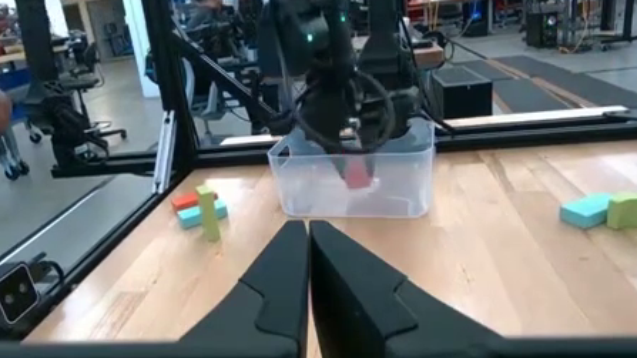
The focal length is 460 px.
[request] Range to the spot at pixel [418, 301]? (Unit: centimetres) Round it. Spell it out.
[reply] seven centimetres
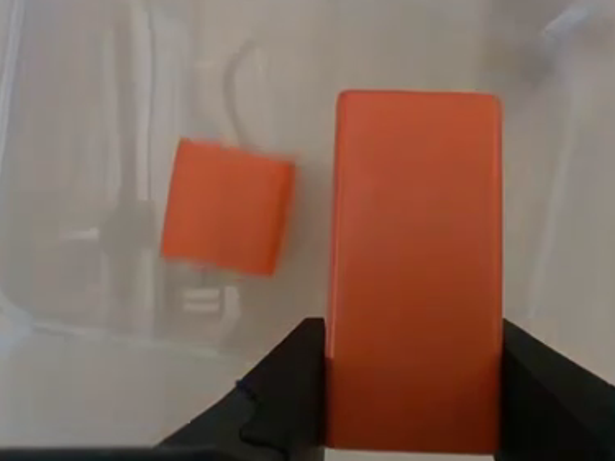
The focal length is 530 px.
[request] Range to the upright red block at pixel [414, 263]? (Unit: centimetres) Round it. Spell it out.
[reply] nine centimetres
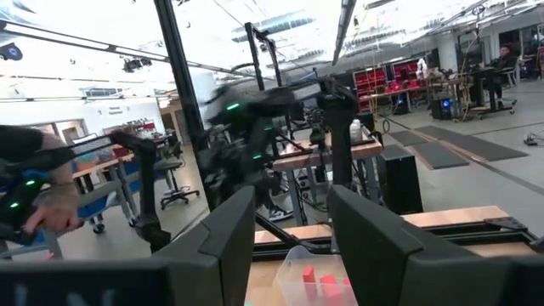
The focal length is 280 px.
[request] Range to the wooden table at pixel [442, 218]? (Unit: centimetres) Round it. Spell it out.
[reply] seventy-seven centimetres
